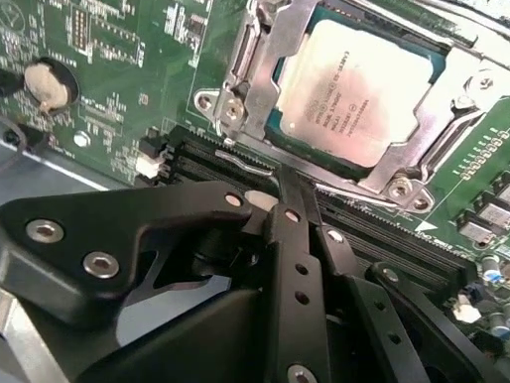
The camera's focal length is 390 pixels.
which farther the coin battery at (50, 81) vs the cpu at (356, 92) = the coin battery
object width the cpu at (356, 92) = 1.9 in
